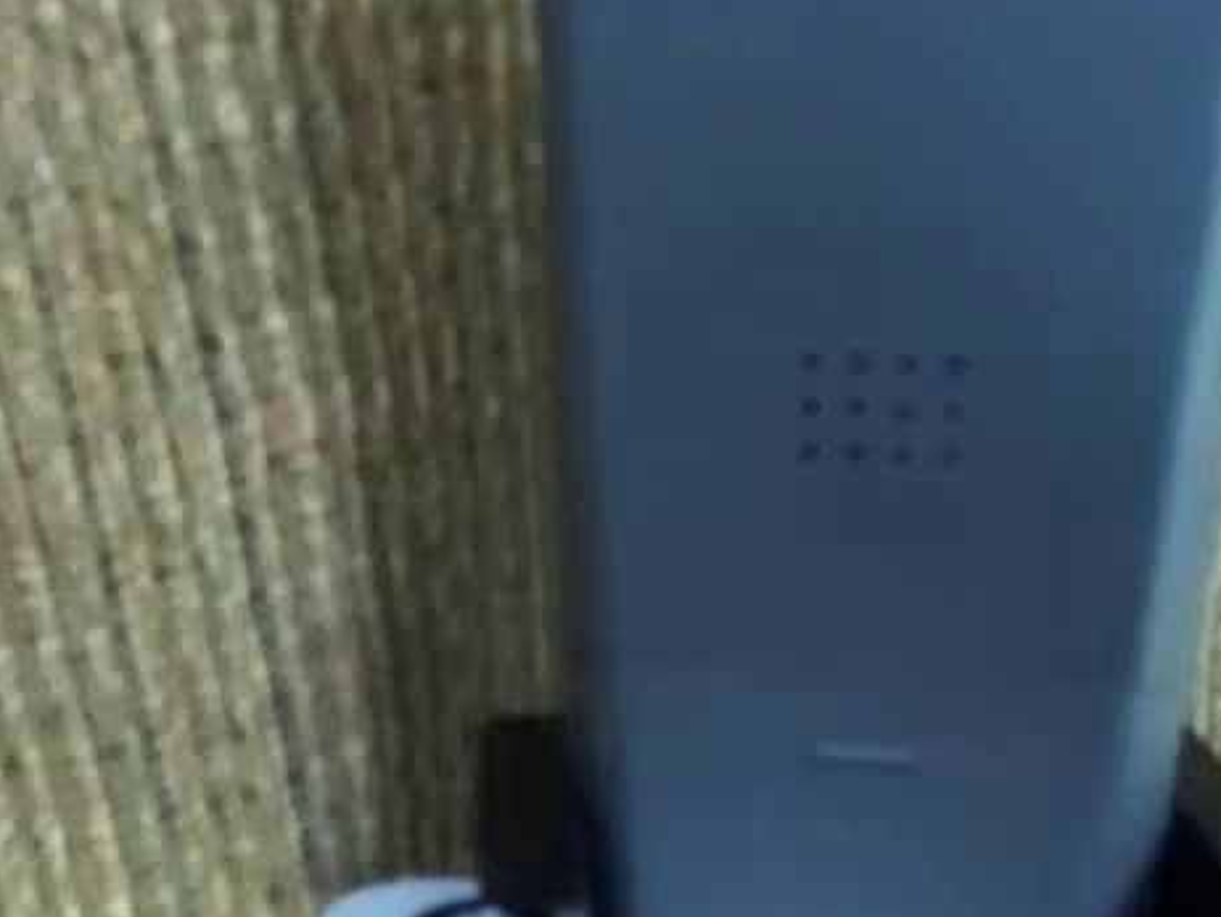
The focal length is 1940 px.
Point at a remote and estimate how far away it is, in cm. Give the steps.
Location: (868, 392)
Opposite edges: (568, 505), (1220, 485)
Apparent span = √((1220 - 568)² + (505 - 485)²) = 652 px
Real span ≈ 4.1 cm
Depth = focal length × real span / apparent span = 1940 × 4.1 / 652 = 12.2 cm
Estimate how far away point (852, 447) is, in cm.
12.2
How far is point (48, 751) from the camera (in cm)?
14.9
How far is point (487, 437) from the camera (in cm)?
14.4
